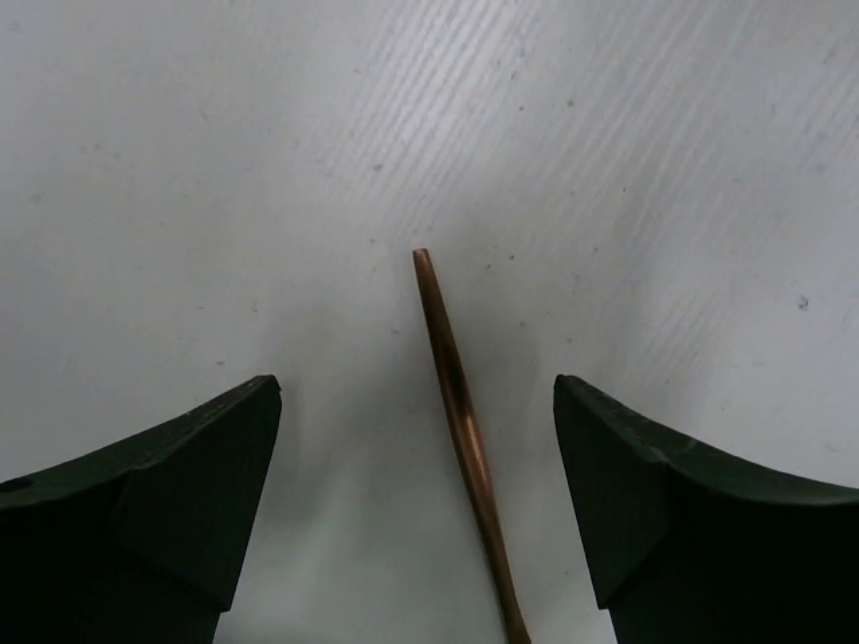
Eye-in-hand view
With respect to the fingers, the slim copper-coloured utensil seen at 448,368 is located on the right.
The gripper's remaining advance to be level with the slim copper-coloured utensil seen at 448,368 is 10 mm.
